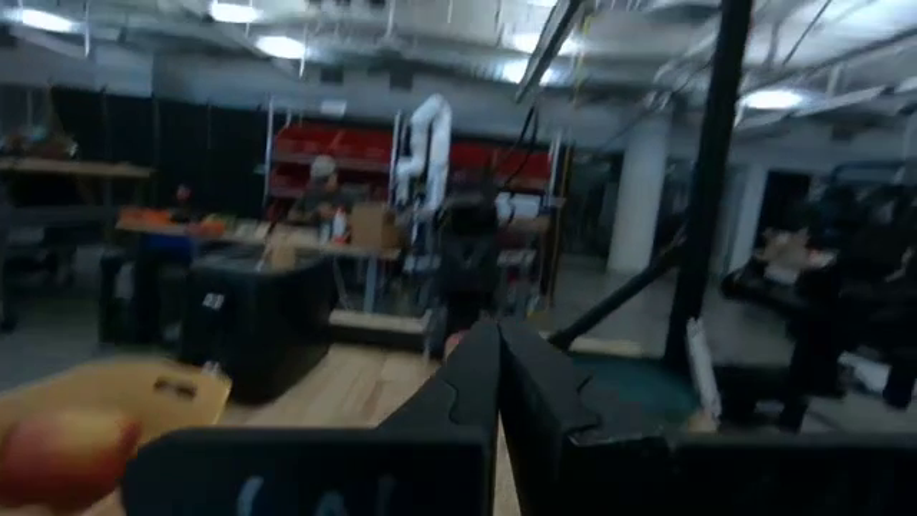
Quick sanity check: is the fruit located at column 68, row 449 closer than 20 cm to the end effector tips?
No

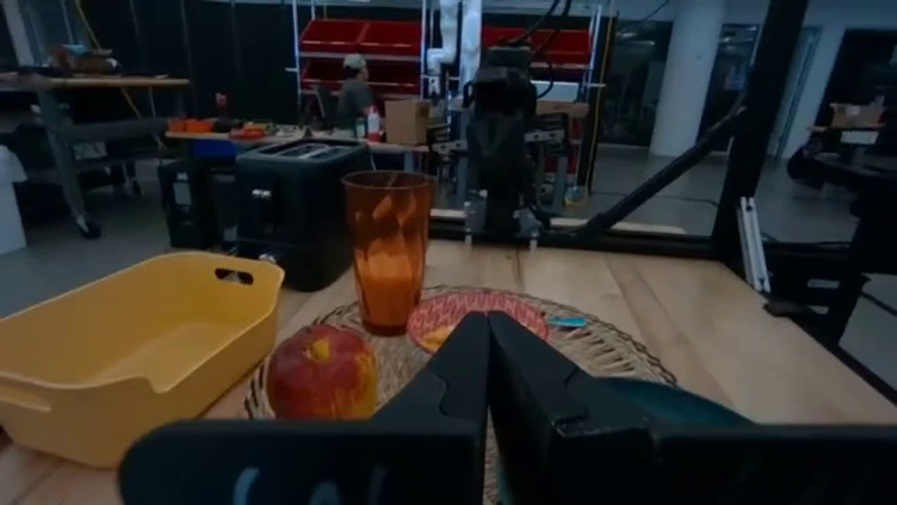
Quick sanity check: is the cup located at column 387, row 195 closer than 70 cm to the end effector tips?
Yes

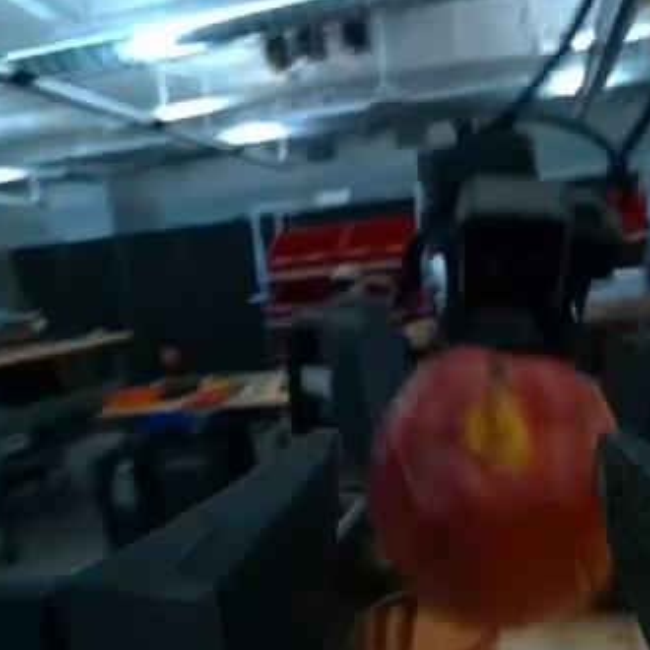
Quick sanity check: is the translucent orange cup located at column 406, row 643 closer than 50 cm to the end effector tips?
Yes

